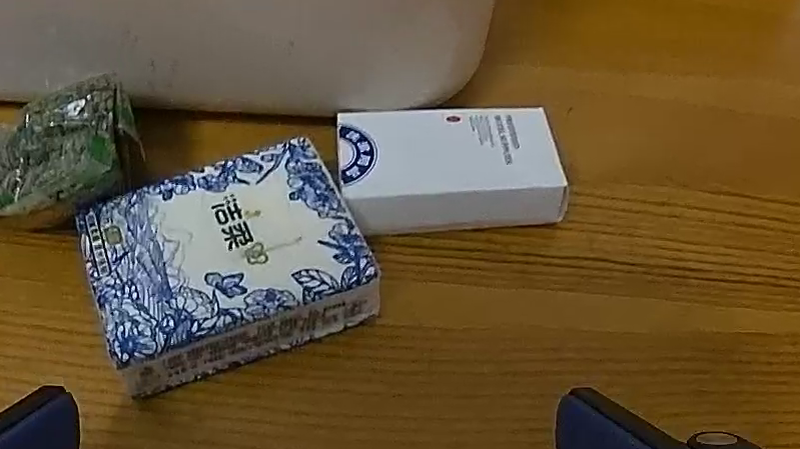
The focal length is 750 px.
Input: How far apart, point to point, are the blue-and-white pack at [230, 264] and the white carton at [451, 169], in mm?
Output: approximately 64 mm
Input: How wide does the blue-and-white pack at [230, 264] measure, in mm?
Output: approximately 63 mm
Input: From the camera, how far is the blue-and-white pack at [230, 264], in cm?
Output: approximately 16.8 cm
